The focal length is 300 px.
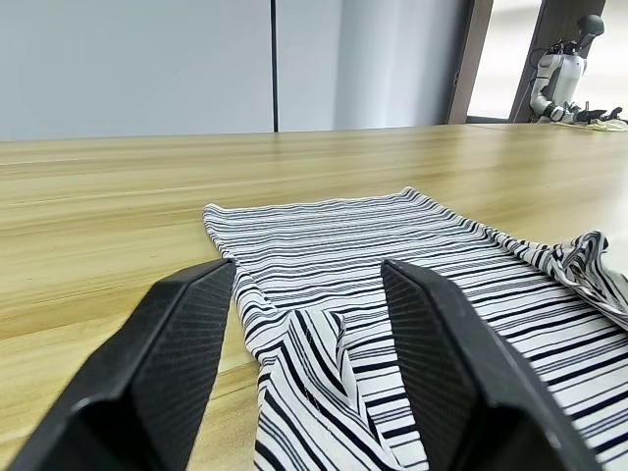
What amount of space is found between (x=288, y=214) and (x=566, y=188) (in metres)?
0.480

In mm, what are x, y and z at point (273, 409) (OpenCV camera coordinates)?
(-20, 74, 141)

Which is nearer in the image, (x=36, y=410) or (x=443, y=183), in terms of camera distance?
(x=36, y=410)

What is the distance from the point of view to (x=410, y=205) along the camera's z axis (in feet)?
1.322

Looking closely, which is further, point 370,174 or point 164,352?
point 370,174

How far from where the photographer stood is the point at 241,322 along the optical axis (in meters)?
0.197

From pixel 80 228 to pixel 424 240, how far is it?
0.360 m

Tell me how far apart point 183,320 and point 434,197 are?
43.0cm

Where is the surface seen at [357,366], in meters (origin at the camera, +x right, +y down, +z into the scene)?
(0.023, 0.065, 0.169)

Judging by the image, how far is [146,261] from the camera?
10.34 inches

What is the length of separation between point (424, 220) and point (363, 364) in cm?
23.8

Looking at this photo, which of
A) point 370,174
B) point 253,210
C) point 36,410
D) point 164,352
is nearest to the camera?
point 164,352

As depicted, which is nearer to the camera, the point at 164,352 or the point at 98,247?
the point at 164,352

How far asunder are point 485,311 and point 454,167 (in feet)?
1.494

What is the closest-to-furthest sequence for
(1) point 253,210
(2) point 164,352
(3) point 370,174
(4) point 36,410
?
(2) point 164,352, (4) point 36,410, (1) point 253,210, (3) point 370,174

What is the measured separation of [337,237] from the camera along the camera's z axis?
0.310 meters

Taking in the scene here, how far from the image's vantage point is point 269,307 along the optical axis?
0.207 meters

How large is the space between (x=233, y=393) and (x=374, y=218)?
26.0 centimetres

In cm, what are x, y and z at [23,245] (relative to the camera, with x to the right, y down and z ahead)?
(-27.3, -0.6, 27.4)

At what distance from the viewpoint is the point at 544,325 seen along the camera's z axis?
0.207 m

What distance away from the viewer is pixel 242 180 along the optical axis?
0.467 meters

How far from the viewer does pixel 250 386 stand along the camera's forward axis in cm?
15.9

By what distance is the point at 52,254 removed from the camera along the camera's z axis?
0.870 feet
